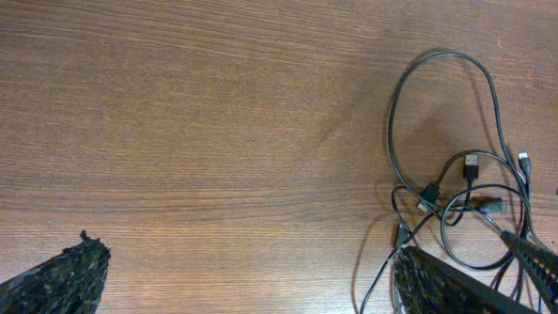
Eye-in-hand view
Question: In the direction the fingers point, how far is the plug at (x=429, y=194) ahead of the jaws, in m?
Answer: 0.223

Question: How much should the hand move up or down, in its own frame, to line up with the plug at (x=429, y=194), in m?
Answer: down by 0.126

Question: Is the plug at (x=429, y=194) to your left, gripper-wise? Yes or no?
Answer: No.

